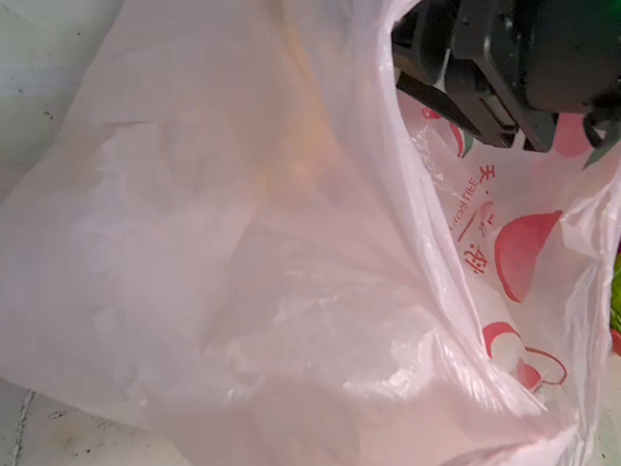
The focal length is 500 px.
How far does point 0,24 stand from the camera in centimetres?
29.6

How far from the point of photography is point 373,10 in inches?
5.44

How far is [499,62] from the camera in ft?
0.556

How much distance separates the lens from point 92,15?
0.320 meters

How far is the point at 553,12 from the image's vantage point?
16.9 cm

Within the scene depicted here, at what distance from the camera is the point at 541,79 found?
179 mm

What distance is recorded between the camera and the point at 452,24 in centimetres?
17.6

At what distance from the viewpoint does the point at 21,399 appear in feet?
0.770

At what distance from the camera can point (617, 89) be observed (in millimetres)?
161
